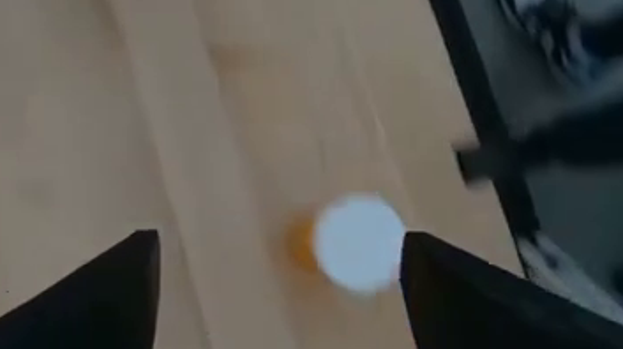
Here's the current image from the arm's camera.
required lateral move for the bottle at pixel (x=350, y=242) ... Right
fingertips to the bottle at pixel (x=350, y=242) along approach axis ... 0.15 meters
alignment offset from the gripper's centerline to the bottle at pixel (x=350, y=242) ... Right: 0.04 meters, then down: 0.07 meters
